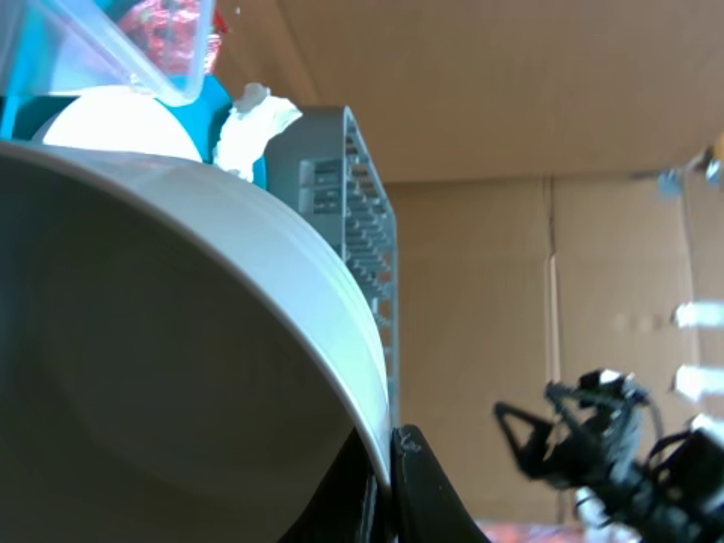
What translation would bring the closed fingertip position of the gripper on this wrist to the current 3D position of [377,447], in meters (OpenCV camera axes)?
(-0.002, -0.008, -0.022)

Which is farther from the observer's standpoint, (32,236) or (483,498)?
(483,498)

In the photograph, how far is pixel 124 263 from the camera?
4.86 inches

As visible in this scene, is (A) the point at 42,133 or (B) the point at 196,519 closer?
(B) the point at 196,519

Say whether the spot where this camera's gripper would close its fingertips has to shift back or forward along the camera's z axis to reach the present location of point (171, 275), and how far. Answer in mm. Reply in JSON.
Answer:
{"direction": "forward", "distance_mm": 29}

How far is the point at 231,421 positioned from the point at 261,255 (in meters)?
0.08

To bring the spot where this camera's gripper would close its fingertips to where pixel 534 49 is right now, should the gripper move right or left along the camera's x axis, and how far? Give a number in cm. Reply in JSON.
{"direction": "right", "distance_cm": 24.9}

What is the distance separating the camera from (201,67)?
0.21 meters

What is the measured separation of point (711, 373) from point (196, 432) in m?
1.22

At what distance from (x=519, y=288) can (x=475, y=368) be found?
21.4 centimetres

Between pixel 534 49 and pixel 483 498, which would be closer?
pixel 534 49

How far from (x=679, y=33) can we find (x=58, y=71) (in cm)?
77.1

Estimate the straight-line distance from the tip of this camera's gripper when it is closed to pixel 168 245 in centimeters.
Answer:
6.8

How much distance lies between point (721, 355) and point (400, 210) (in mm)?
801

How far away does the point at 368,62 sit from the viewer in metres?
0.74

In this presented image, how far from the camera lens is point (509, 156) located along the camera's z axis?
1.03m

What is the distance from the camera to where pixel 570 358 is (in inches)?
42.78

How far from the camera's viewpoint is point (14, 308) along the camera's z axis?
12.5 centimetres

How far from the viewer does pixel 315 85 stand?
31.41 inches

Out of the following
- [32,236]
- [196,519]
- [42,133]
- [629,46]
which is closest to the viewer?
[32,236]

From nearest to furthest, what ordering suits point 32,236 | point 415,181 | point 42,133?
point 32,236, point 42,133, point 415,181

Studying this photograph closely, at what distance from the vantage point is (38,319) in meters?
0.13

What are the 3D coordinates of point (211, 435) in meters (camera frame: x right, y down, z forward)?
(-0.042, 0.046, 0.141)

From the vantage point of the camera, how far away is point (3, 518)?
12.4cm

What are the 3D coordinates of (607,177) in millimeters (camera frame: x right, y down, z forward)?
(601, -231, 1166)

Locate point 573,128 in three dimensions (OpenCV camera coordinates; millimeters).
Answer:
(406, -273, 914)

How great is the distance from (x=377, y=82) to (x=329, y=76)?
78mm
